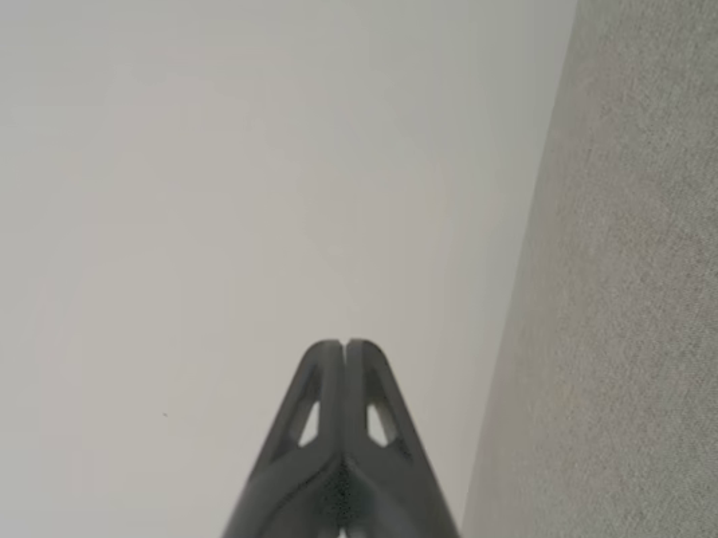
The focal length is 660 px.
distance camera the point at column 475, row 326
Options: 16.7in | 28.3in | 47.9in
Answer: 28.3in
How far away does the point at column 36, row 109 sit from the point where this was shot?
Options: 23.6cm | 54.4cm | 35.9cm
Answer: 54.4cm
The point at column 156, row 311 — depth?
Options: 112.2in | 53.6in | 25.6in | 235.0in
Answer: 25.6in
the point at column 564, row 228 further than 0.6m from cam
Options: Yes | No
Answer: No
